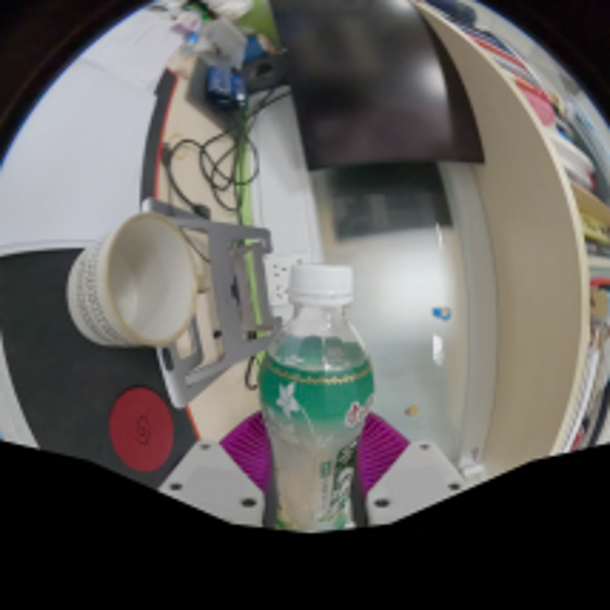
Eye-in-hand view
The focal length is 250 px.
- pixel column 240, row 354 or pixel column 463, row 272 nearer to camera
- pixel column 240, row 354
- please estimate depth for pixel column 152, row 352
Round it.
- 21 centimeters
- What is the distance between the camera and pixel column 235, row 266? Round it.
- 40 centimeters
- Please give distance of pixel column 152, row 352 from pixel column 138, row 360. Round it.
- 2 centimeters
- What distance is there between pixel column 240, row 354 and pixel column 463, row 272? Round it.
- 40 centimeters
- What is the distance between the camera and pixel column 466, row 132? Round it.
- 27 centimeters
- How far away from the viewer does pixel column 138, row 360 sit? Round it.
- 19 centimeters
